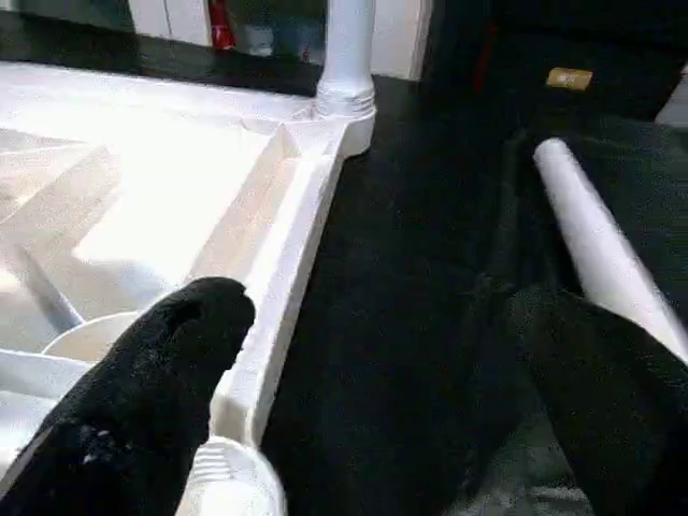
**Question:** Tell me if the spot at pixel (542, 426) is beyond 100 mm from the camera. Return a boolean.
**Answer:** True

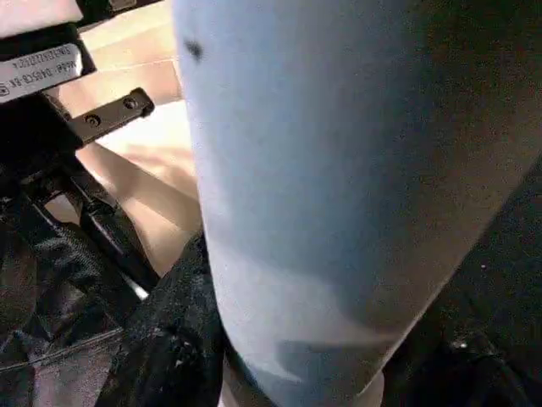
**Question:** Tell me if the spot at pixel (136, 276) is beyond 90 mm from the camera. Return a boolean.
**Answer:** True

